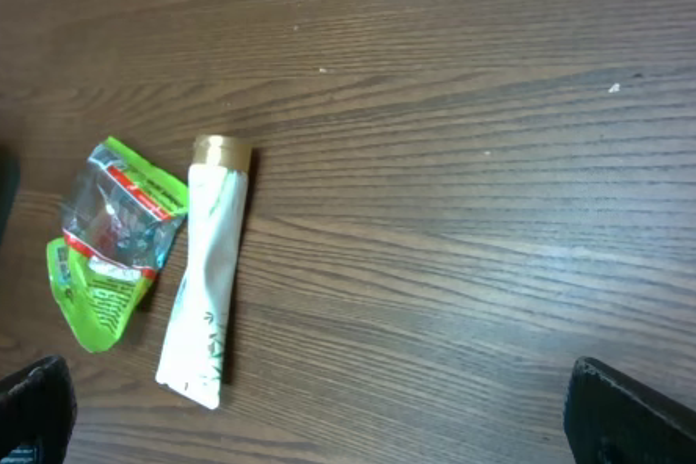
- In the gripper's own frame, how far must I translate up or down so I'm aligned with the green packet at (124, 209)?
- Down by 12.8 centimeters
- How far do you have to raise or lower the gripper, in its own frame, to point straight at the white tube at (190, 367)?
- Down by 21.7 centimeters
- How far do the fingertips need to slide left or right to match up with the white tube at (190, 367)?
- Left by 10.2 centimeters
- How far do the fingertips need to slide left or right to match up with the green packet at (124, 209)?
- Left by 17.6 centimeters
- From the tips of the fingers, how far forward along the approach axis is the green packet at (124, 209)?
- 34.1 centimeters
